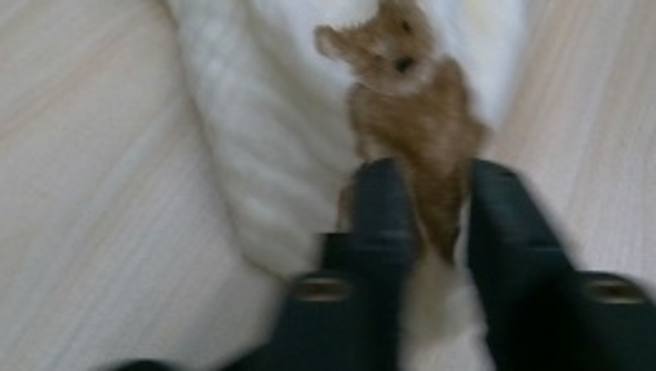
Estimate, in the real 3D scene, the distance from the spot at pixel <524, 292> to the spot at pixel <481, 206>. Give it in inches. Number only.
0.7
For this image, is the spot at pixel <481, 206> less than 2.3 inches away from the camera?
no
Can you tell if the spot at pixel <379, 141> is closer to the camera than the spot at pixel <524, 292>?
no
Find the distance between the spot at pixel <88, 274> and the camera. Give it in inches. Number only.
5.8
